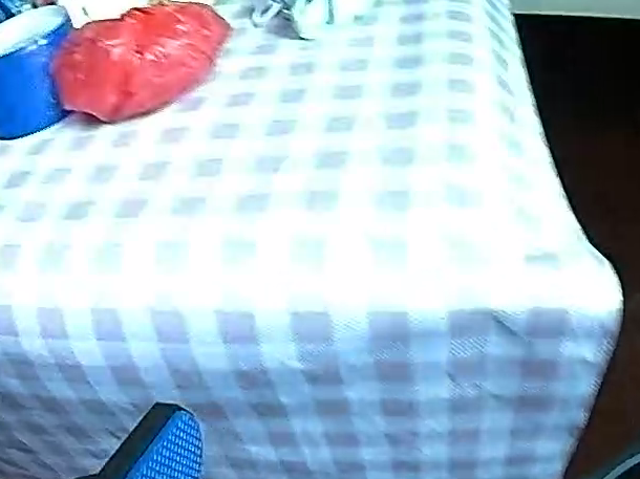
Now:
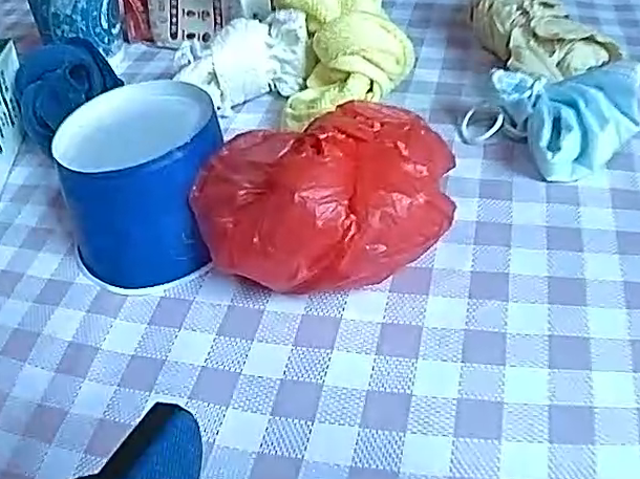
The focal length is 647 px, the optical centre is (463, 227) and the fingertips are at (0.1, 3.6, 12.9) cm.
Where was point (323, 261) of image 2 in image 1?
[122, 87]
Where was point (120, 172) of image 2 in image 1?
[5, 56]
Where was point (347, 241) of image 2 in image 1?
[133, 70]
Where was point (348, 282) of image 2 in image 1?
[146, 106]
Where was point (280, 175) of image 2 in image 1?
[96, 38]
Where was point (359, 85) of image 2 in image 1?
out of view
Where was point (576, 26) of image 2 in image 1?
out of view
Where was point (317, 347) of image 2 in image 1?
[123, 146]
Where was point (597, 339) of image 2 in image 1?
[304, 118]
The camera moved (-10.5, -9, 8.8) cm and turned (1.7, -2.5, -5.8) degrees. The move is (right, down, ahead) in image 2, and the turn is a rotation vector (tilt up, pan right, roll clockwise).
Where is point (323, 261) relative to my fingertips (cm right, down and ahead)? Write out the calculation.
Match in image 1: (122, 87)
Lens distortion: too large to triangulate
Depth ≈ 20.9 cm
Right of the camera = (x − centre x) × depth ÷ focal length = (323 − 463) × 20.9 ÷ 647 = -4.5 cm
Down from the camera = (y − centre y) × depth ÷ focal length = (261 − 227) × 20.9 ÷ 647 = 1.1 cm
From the fingertips = (right, down, depth) − fingertips = (-4.5, 1.1, 20.9) − (0.1, 3.6, 12.9) = (-4.6, -2.5, 8.0) cm
Is that point where the fingertips would close? no
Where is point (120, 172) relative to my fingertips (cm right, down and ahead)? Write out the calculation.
Match in image 1: (5, 56)
Lens distortion: too large to triangulate
Depth ≈ 20.2 cm
Right of the camera ≈ -12.0 cm
Down from the camera ≈ -1.9 cm
From the fingertips = (right, down, depth) − fingertips = (-12.0, -1.9, 20.2) − (0.1, 3.6, 12.9) = (-12.1, -5.5, 7.3) cm
Is that point where the fingertips would close? no
